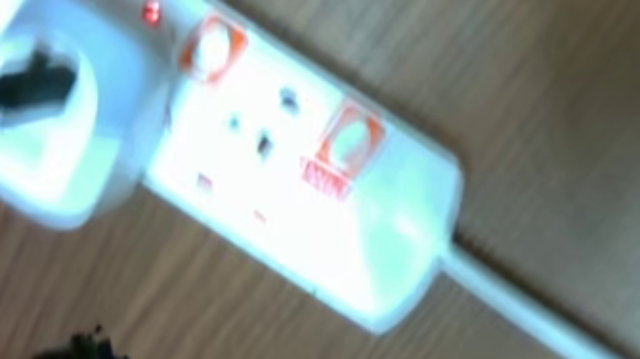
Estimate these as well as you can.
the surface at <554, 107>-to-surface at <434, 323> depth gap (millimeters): 33
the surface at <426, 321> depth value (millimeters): 240
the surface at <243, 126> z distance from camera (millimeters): 207
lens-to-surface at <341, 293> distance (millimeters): 220
